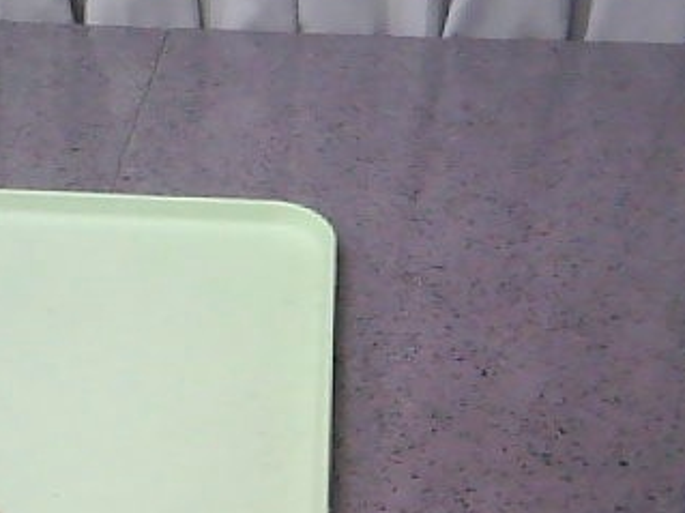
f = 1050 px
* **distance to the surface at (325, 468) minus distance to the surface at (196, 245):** -5.0 inches
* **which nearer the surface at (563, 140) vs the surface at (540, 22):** the surface at (563, 140)
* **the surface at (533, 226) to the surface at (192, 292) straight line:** 7.1 inches
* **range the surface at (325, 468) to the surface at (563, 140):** 12.1 inches
